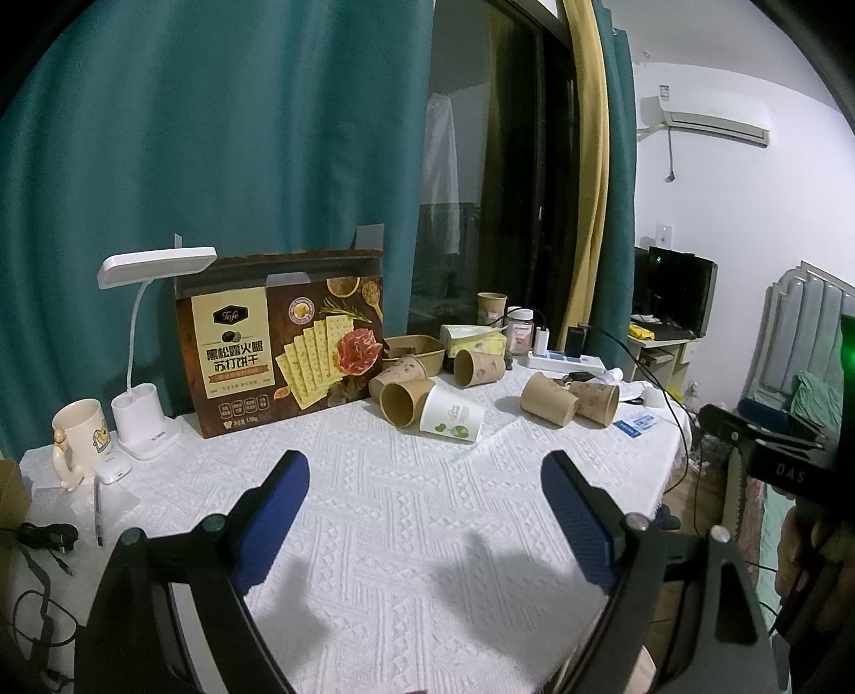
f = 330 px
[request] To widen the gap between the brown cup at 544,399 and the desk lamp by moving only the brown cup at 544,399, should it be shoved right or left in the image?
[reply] right
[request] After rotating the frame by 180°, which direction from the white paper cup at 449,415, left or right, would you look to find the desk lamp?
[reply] right
